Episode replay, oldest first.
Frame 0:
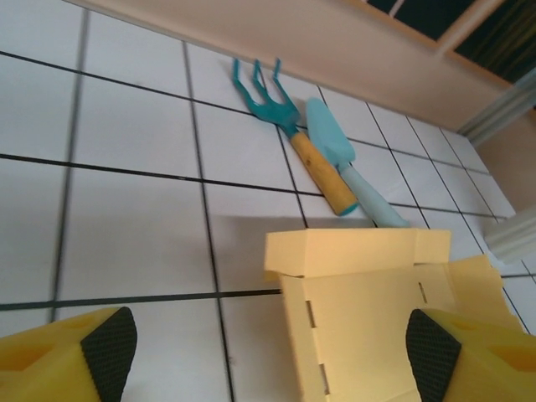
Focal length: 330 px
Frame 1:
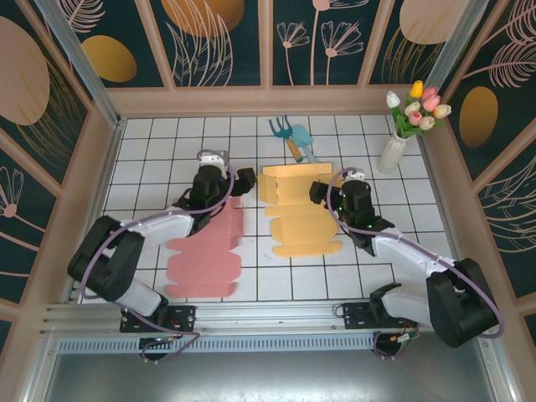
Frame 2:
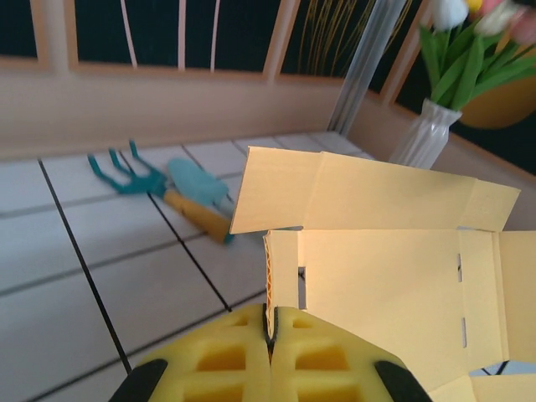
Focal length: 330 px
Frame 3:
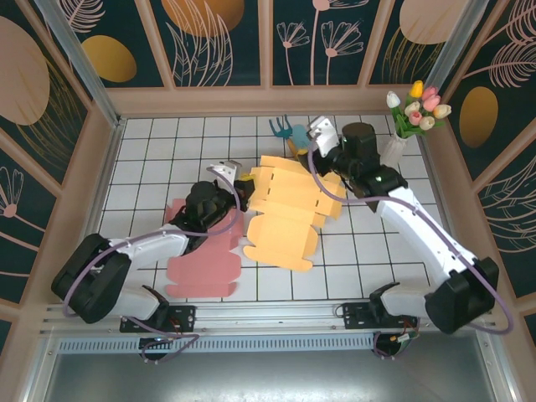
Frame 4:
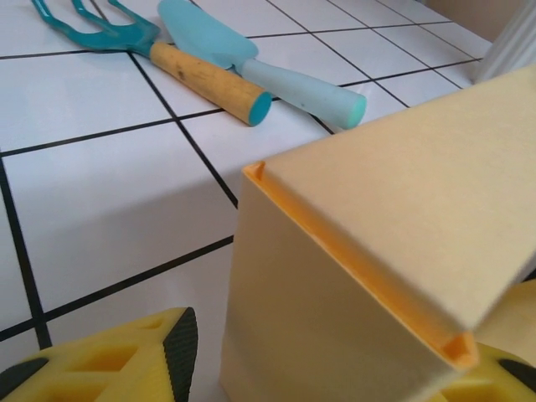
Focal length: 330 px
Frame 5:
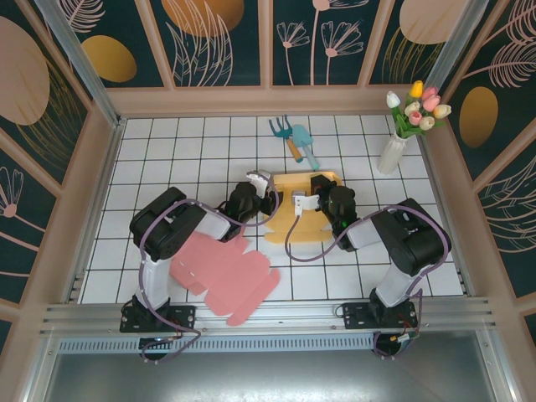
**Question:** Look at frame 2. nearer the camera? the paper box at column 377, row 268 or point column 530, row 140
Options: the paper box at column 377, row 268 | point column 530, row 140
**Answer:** the paper box at column 377, row 268

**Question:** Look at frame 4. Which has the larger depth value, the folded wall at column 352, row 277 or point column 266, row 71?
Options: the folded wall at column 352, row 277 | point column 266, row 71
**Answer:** point column 266, row 71

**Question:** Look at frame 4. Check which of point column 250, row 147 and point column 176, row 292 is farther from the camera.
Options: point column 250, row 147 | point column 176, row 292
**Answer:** point column 250, row 147

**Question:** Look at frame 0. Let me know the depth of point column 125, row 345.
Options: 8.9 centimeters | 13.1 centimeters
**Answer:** 8.9 centimeters

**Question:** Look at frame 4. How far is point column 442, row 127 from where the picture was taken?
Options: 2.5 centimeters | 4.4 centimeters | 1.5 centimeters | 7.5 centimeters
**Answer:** 7.5 centimeters

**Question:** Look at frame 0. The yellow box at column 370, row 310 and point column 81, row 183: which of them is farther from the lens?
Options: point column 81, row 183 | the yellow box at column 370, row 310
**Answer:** the yellow box at column 370, row 310

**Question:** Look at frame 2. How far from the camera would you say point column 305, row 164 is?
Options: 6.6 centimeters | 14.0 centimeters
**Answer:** 14.0 centimeters

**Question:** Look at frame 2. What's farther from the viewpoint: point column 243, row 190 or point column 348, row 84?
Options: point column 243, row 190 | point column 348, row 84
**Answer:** point column 348, row 84

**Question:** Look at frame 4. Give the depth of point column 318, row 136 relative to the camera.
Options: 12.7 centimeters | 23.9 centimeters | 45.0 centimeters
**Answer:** 23.9 centimeters

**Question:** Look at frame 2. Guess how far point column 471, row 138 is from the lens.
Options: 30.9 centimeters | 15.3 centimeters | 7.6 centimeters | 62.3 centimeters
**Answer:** 62.3 centimeters

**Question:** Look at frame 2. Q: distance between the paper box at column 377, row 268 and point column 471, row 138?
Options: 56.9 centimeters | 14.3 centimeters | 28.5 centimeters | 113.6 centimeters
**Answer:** 56.9 centimeters

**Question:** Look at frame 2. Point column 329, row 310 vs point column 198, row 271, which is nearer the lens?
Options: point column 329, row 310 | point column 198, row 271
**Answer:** point column 329, row 310

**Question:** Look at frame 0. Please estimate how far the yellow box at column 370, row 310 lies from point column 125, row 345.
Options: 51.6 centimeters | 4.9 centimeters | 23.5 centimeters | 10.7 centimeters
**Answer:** 23.5 centimeters

